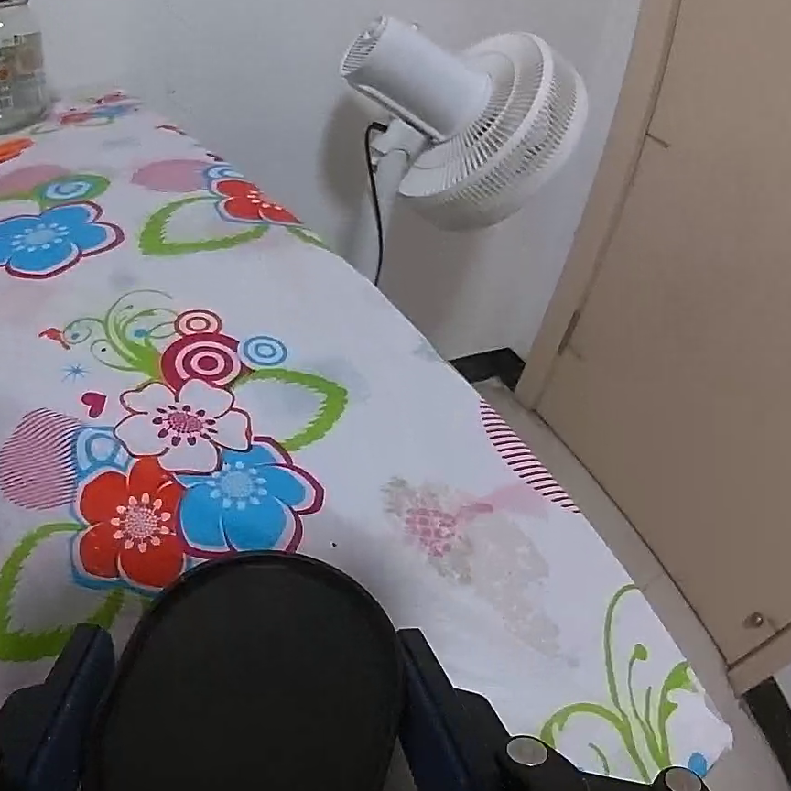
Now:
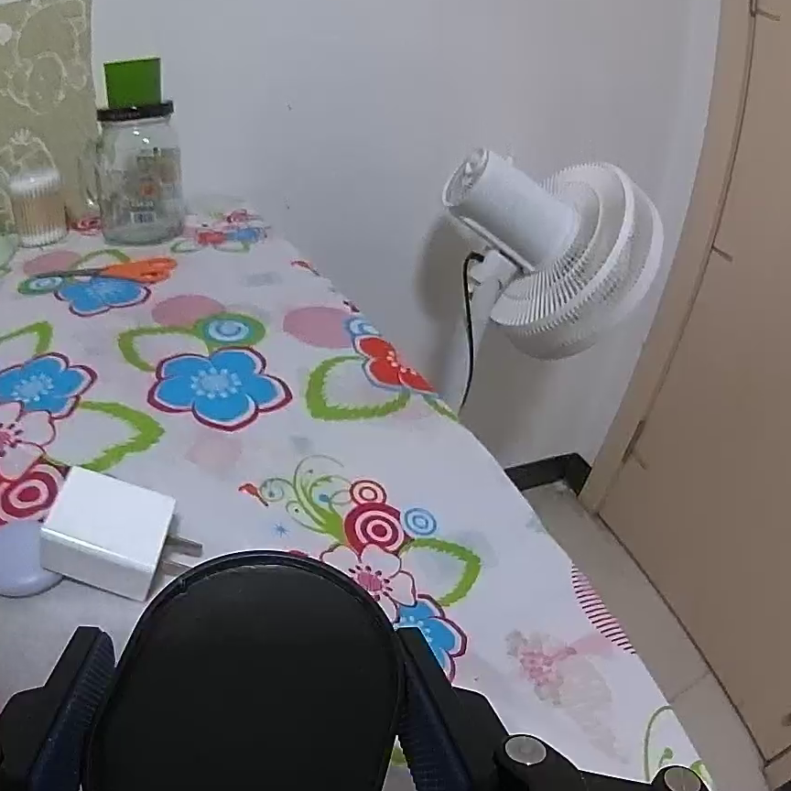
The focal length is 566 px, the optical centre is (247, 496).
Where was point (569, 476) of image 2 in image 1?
[503, 372]
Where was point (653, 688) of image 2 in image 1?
[609, 559]
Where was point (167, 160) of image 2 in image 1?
[28, 47]
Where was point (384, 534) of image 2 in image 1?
[213, 366]
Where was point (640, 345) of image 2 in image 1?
[571, 235]
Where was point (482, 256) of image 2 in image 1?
[386, 126]
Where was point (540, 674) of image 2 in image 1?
[437, 539]
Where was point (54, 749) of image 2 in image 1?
on the gripper
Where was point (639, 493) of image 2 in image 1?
[577, 387]
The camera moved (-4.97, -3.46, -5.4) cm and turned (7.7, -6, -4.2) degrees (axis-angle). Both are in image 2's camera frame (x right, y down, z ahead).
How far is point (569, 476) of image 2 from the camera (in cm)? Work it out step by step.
Match in image 1: (503, 372)
Lens distortion: too large to triangulate
Depth by eye ≈ 128.0 cm
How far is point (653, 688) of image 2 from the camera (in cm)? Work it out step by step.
Match in image 1: (609, 559)
Lens distortion: too large to triangulate
Depth by eye ≈ 18.0 cm
